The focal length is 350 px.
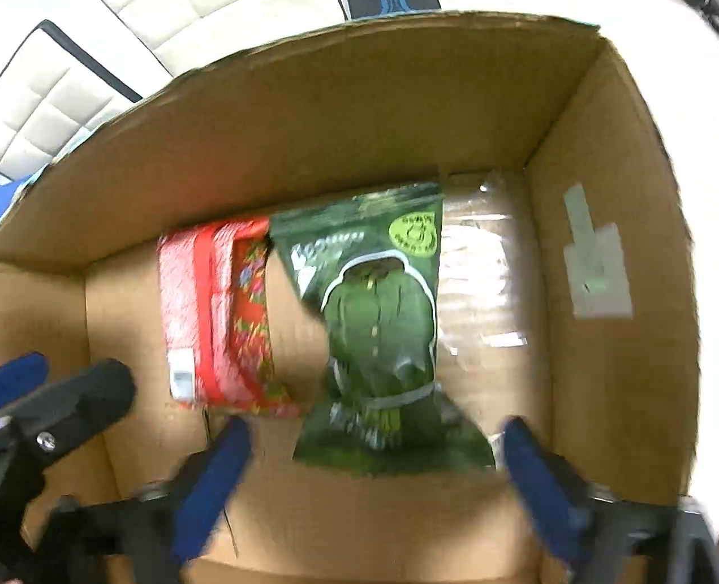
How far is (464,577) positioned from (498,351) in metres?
0.14

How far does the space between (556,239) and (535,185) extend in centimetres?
2.9

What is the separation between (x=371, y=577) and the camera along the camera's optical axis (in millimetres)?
162

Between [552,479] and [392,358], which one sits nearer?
[552,479]

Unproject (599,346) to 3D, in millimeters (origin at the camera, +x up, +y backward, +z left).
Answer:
(-18, -100, -84)

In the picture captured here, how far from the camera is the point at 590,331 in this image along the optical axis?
0.351 feet

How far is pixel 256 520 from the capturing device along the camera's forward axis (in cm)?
17.9

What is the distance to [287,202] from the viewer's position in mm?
176

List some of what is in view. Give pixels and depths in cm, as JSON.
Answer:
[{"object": "green snack packet", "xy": [384, 325], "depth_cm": 12.3}, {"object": "red snack packet", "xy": [220, 325], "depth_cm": 15.5}, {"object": "open cardboard box", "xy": [605, 167], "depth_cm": 8.2}]

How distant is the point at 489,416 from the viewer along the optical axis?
157 mm

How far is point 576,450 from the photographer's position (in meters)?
0.12

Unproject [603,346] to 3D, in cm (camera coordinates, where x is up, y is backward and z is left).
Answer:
(-1.7, -9.7, -8.4)

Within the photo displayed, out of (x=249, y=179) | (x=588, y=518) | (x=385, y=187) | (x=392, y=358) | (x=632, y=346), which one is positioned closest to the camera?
(x=588, y=518)

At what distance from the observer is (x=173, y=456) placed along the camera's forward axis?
19.3cm

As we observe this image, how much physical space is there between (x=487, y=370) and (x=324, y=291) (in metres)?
0.09

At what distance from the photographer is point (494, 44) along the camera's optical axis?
0.07m

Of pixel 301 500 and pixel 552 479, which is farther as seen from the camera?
pixel 301 500

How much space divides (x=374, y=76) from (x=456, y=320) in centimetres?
11.5
